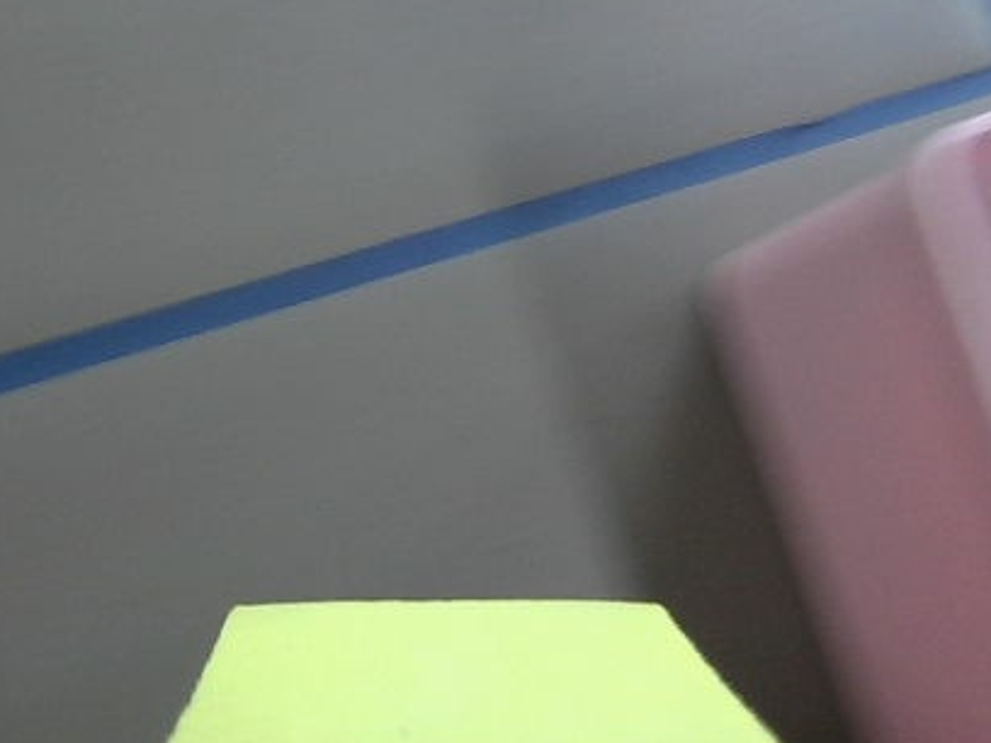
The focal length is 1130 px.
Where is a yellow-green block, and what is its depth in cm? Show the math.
Position in the image: (350, 724)
Edge pixels: (178, 724), (761, 724)
Apparent size = 761 - 178 = 583 px
True size: about 5.4 cm
Depth = focal length * true size / apparent size = 1130 * 5.4 / 583 = 10.5 cm
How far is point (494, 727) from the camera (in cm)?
10.4
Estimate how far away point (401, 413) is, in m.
0.311
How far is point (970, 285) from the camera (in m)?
0.250
